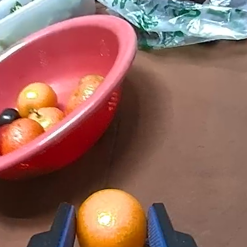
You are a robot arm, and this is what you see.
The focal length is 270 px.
> What's the distance to the surface at x=204, y=2 from the camera position?
230 mm.
> In terms of depth, which comes first from the camera: the orange at x=112, y=226 or the surface at x=58, y=84?
The orange at x=112, y=226.
> the surface at x=180, y=69 further from lens than the surface at x=30, y=43
Nope.
> So how far is the surface at x=58, y=84 from the orange at x=112, y=226?
211 mm.
> Can you tell how far the surface at x=88, y=174 is from the camera?
191 mm.
> what depth is the surface at x=231, y=41 at
249 mm.
> Estimate depth: the surface at x=66, y=41.
273 mm.
